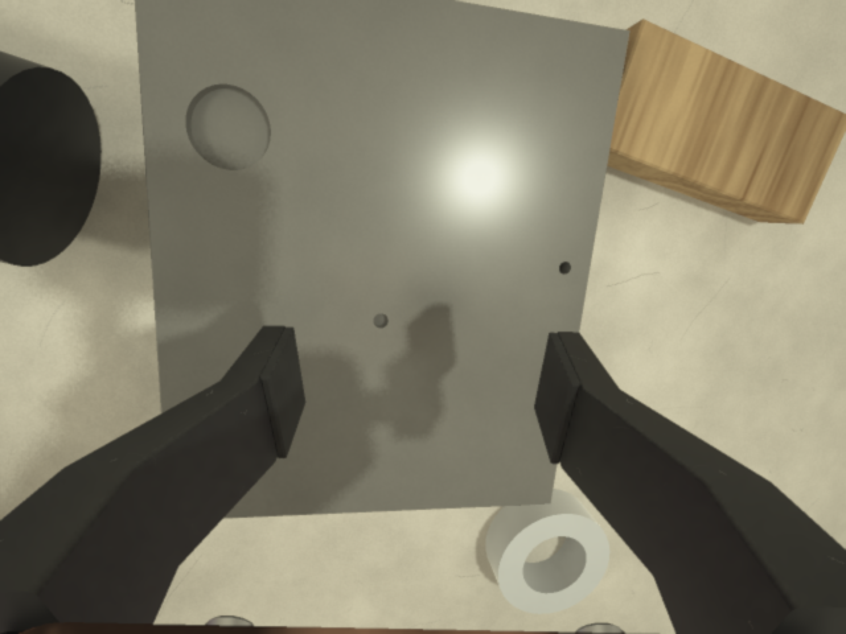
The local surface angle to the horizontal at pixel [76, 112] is 90 degrees.
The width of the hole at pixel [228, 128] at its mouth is 2.3cm.
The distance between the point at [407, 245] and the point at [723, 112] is 13.1cm.
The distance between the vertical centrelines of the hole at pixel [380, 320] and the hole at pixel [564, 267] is 6.6cm.
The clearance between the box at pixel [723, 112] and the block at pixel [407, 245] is 0.4cm.
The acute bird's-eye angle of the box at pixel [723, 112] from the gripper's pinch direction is 15 degrees.
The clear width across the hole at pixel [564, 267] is 0.5cm.
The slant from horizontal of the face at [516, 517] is 90 degrees.
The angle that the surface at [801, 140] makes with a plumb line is 90 degrees.
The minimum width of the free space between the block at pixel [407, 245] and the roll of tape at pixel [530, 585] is 2.1cm.
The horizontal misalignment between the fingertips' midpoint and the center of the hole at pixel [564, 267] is 6.1cm.
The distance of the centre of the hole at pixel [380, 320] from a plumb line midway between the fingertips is 0.6cm.
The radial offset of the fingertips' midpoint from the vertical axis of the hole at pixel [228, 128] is 7.6cm.
